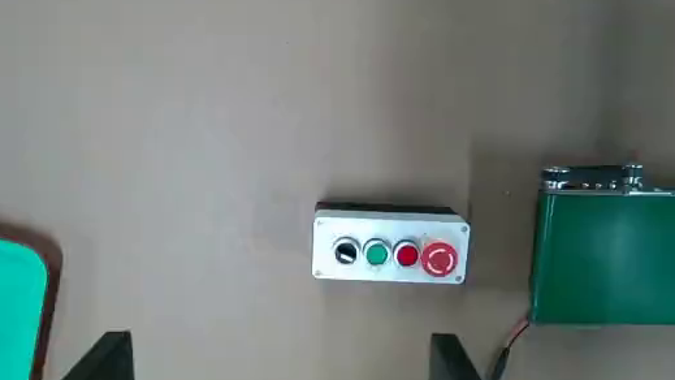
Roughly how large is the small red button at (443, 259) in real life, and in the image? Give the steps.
Actual span: about 3.9 cm
Edges: (422, 259), (458, 259)
Span in the image = 458 - 422 = 36 px
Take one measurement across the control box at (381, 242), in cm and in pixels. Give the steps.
Actual span: about 16.8 cm
Edges: (314, 240), (467, 246)
Span in the image = sqrt((467 - 314)^2 + (246 - 240)^2) = 153 px
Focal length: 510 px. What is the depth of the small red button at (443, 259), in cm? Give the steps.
Distance from the camera = focal length * actual span / span in the image = 510 * 3.9 / 36 = 55.2 cm
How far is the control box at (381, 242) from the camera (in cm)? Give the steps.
Distance from the camera = focal length * actual span / span in the image = 510 * 16.8 / 153 = 56.0 cm
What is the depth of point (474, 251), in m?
0.622
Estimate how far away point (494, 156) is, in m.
0.598
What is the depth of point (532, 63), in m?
0.576
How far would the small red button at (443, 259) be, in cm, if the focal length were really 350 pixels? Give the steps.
Distance from the camera = focal length * actual span / span in the image = 350 * 3.9 / 36 = 37.9 cm
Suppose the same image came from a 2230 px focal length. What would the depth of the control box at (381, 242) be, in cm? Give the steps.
Distance from the camera = focal length * actual span / span in the image = 2230 * 16.8 / 153 = 244.9 cm
